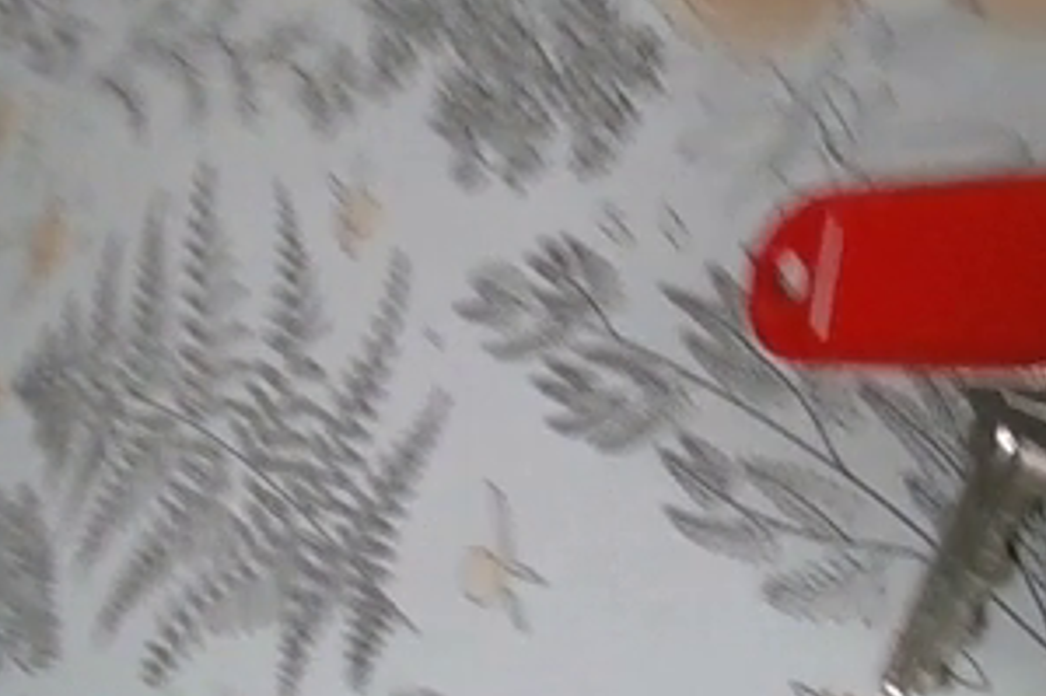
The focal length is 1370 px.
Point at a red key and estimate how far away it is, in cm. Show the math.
Location: (1005, 271)
Edge pixels: (950, 183), (957, 368)
Size in pixels = √((957 - 950)² + (368 - 183)²) = 185 px
Physical size ≈ 2.1 cm
Depth = focal length · physical size / size in pixels = 1370 · 2.1 / 185 = 15.6 cm
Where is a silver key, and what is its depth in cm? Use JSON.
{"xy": [1030, 438], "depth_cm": 14.3}
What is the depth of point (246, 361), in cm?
25.9
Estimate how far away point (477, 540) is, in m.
0.204
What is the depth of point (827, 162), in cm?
17.0
